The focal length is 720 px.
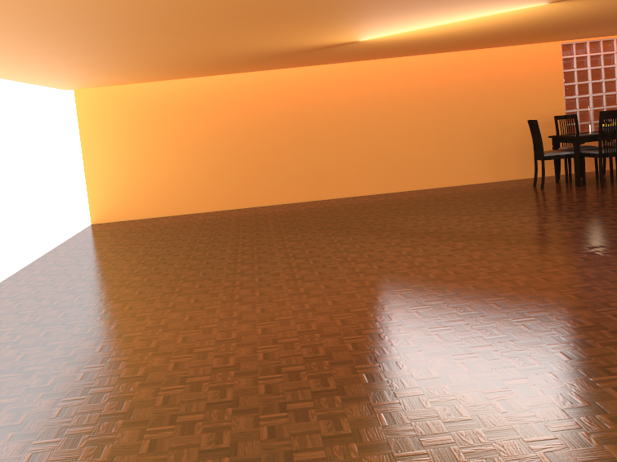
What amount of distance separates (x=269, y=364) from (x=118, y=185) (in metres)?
6.50

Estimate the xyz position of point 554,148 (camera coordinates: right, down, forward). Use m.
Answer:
(2.95, -0.99, 8.81)

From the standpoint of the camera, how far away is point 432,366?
122 inches

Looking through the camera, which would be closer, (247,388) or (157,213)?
(247,388)

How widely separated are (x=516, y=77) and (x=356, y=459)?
8.07m

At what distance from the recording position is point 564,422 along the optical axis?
97.3 inches

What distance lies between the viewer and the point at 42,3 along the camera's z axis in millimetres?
3159

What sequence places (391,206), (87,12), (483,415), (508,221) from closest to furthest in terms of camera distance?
(483,415) < (87,12) < (508,221) < (391,206)

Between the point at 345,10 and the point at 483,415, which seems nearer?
the point at 483,415

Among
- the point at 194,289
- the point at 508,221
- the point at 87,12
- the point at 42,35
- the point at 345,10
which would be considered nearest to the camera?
the point at 87,12

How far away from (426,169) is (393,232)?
326cm

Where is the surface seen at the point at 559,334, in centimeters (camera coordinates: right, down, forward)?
(113, 47, 336)

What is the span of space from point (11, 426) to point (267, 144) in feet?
22.3

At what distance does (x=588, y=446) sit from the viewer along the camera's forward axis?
2.29 metres

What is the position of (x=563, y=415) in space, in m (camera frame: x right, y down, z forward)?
(0.86, 0.62, 2.52)

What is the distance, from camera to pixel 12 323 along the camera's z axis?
4479 millimetres

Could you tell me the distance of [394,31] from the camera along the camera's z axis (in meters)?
5.88

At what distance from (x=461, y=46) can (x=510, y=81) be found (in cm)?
160

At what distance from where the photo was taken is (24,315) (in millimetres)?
4666

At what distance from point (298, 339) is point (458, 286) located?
4.01 ft

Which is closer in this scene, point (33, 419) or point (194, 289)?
point (33, 419)

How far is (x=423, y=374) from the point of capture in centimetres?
302

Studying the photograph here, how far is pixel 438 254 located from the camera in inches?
211
